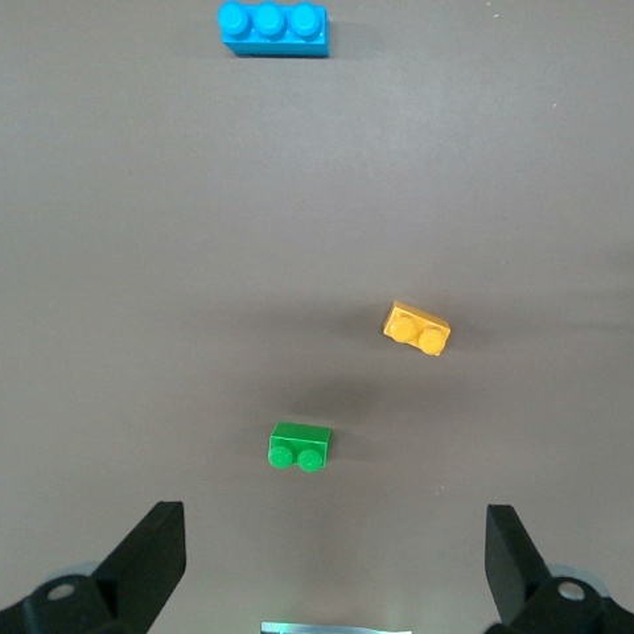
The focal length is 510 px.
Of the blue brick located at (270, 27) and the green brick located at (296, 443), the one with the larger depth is the green brick.
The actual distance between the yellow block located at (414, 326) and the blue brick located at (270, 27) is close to thirty centimetres.
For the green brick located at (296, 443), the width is six centimetres.
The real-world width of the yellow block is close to three centimetres.
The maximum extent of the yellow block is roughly six centimetres.
